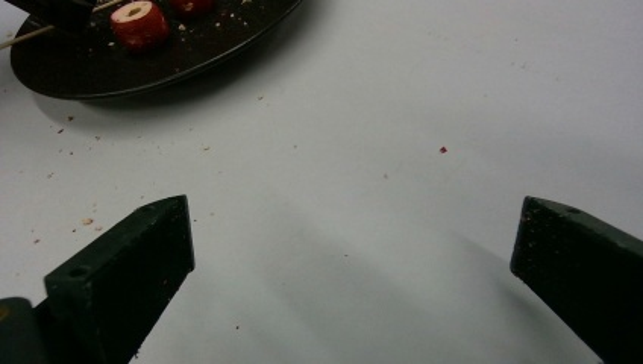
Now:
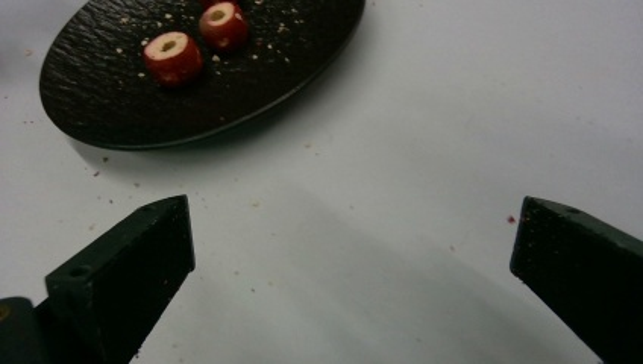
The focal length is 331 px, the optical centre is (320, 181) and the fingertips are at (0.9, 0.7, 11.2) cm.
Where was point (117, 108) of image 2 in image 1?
[83, 70]
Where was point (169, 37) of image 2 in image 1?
[135, 4]
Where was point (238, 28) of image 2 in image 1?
out of view
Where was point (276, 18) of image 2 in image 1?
out of view
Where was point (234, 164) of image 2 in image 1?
[190, 117]
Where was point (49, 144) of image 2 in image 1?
[18, 107]
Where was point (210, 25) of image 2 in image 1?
out of view
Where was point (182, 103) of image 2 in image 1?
[145, 64]
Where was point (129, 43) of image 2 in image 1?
[102, 19]
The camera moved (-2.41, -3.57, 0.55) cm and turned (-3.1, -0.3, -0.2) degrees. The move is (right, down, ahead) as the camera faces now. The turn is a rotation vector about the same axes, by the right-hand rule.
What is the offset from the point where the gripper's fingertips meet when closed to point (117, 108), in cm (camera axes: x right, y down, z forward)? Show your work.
Match in image 1: (83, 70)
Lens distortion: small
Without the rotation = (83, 70) rotated by (3.1, 0.3, 0.2) degrees = (81, 49)
Shift in y = 49 - 108 = -59 px
Pixels from centre = 49 - 181 = -132 px
Depth = (focal length * move down - pixels from centre * move ahead) / shift = (331 * (-3.57) - (-132) * 0.55) / (-59) = (-1181.67 - (-72.6)) / (-59) = -1109.07 / (-59) = 18.8 cm
Right of the camera ≈ -11.7 cm
Down from the camera ≈ -4.2 cm
Offset = (right, down, depth) - fingertips = (-11.7, -4.2, 18.8) - (0.9, 0.7, 11.2) = (-12.6, -4.9, 7.6) cm
Between the fingers? no
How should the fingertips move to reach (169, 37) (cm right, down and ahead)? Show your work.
Match in image 1: (135, 4)
Lens distortion: small
Without the rotation = (135, 4) rotated by (3.1, 0.3, 0.2) degrees = (132, -20)
Shift in y = -20 - 37 = -57 px
Pixels from centre = -20 - 181 = -201 px
Depth = (focal length * move down - pixels from centre * move ahead) / shift = (331 * (-3.57) - (-201) * 0.55) / (-57) = (-1181.67 - (-110.55)) / (-57) = -1071.12 / (-57) = 18.8 cm
Right of the camera ≈ -8.7 cm
Down from the camera ≈ -8.3 cm
Offset = (right, down, depth) - fingertips = (-8.7, -8.3, 18.8) - (0.9, 0.7, 11.2) = (-9.6, -9.0, 7.6) cm
Between the fingers? no
